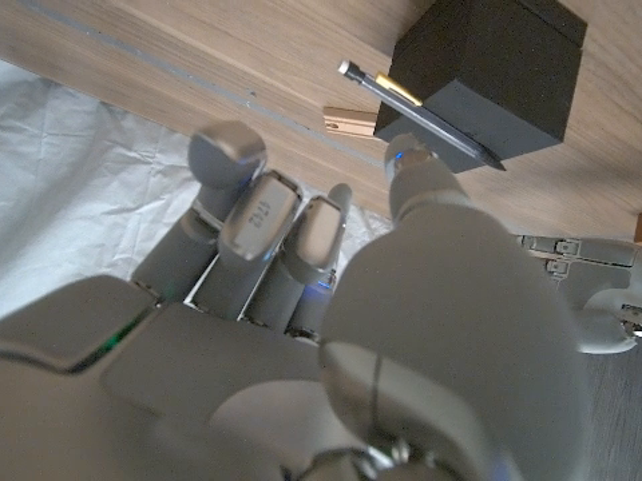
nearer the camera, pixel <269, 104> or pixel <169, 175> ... pixel <269, 104>
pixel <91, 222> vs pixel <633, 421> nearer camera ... pixel <91, 222>
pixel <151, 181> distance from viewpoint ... 58.1 centimeters
